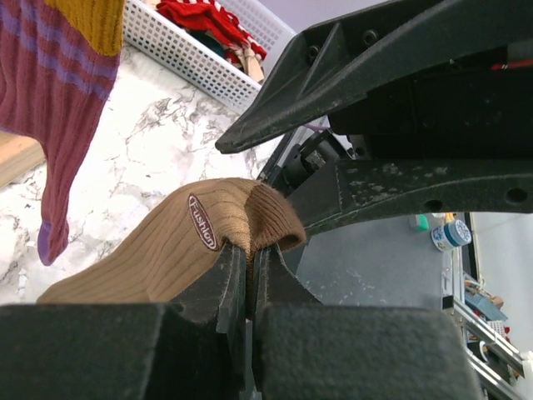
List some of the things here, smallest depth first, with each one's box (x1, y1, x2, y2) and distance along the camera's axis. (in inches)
- wooden block: [0, 131, 44, 188]; 13.8 in
- white plastic basket: [123, 0, 296, 113]; 20.8 in
- red cloth: [157, 0, 266, 60]; 24.0 in
- green object: [190, 31, 225, 58]; 24.9 in
- white plastic jar: [431, 220, 472, 252]; 31.8 in

